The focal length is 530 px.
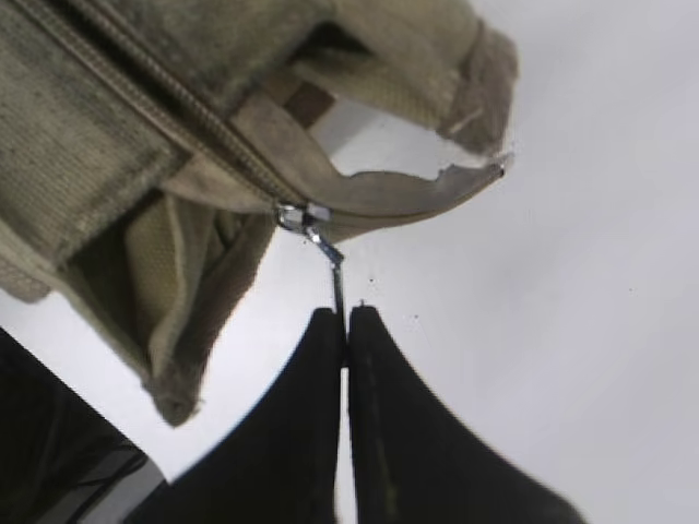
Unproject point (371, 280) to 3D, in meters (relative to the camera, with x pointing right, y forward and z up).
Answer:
(0.010, 0.275, -0.020)

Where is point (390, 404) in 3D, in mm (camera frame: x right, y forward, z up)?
(6, 81, -24)

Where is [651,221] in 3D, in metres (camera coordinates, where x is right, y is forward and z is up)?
(0.147, 0.265, 0.010)

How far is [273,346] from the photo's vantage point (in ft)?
0.928

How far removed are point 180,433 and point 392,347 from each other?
9.26 inches

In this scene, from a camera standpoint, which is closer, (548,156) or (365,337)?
(365,337)

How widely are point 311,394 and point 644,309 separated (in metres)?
0.243

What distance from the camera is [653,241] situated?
26.6 centimetres

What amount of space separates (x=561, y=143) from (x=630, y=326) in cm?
10.0

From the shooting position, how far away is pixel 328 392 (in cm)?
8.5

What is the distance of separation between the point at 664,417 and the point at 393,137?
0.202m

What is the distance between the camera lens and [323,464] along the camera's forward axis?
0.217 ft

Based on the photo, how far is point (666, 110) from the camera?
0.256m

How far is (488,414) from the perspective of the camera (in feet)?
0.931

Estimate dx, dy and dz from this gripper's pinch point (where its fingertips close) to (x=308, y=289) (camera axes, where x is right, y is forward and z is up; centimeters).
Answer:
(-2.1, 15.6, 0.1)

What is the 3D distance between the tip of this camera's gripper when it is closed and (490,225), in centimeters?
16.6

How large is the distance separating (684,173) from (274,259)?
205 mm

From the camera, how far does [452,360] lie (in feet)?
0.918

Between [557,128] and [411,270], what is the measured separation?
9.8 centimetres

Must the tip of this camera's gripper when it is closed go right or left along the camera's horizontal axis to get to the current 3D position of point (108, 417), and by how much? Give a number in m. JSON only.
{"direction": "left", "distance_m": 0.131}

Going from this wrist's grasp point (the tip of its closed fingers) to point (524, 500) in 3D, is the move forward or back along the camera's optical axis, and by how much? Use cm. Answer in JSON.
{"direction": "back", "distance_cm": 6.4}

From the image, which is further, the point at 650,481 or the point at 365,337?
the point at 650,481

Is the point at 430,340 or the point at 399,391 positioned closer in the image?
the point at 399,391

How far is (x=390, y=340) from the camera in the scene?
102 mm

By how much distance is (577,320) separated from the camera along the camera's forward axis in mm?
274
